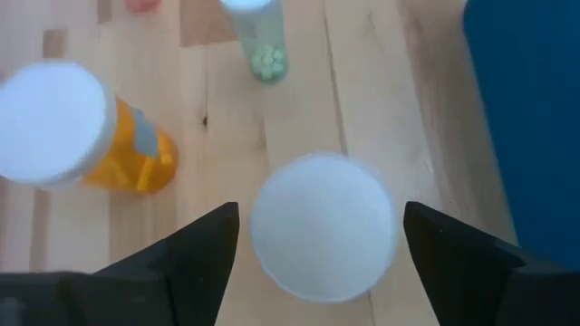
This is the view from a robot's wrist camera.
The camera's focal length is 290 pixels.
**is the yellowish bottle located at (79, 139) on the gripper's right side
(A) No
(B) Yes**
(A) No

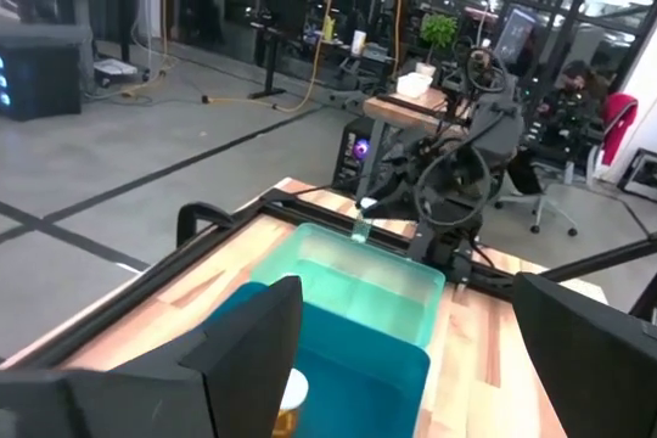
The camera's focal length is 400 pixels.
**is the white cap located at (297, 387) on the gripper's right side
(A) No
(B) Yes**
(A) No

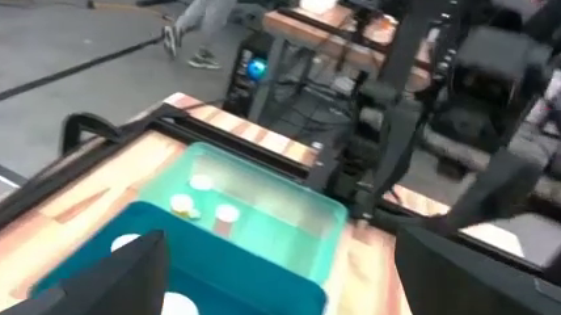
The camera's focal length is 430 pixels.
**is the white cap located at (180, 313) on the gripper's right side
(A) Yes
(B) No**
(B) No

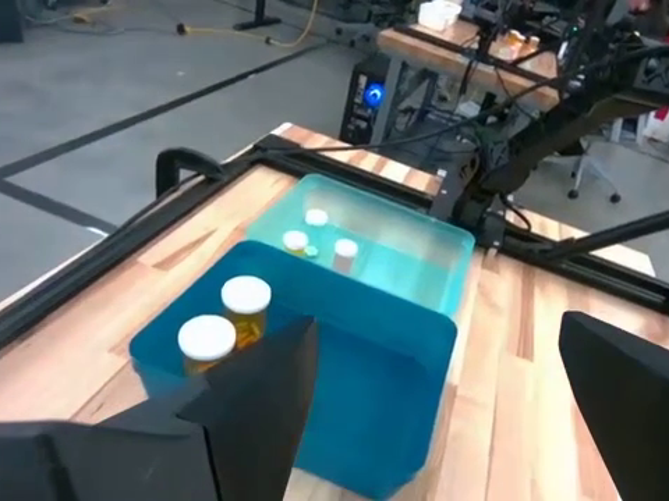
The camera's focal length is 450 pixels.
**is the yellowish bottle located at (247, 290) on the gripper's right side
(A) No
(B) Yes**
(A) No

